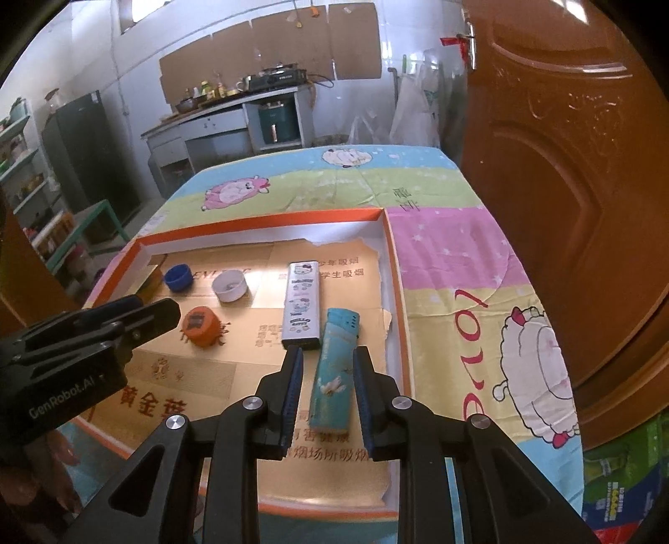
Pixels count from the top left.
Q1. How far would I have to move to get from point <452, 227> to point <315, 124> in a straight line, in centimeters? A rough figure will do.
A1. 180 cm

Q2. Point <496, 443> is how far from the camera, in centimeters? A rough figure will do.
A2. 5 cm

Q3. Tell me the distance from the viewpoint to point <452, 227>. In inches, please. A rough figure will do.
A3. 10 in

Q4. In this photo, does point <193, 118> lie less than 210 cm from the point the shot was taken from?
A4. yes

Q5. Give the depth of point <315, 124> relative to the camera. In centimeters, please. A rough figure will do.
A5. 163 cm

